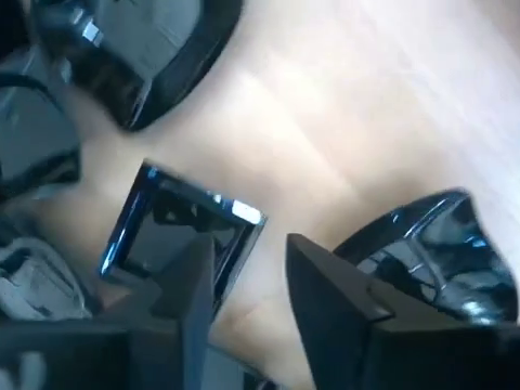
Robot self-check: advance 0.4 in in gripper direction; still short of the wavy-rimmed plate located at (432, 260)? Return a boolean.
true
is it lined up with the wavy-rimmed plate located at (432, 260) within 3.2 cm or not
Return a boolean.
false
